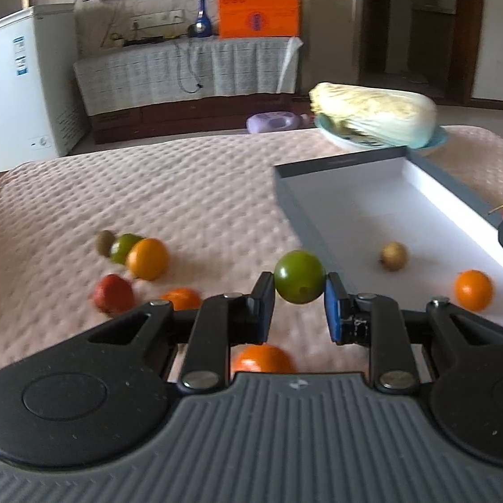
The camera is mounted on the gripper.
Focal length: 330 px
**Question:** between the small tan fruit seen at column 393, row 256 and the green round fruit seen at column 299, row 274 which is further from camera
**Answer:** the small tan fruit

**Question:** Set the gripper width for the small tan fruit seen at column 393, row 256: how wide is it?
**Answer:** around 0.025 m

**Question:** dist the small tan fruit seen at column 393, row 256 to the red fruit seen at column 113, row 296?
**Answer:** around 0.224 m

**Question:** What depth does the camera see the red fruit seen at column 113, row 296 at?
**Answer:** around 0.214 m

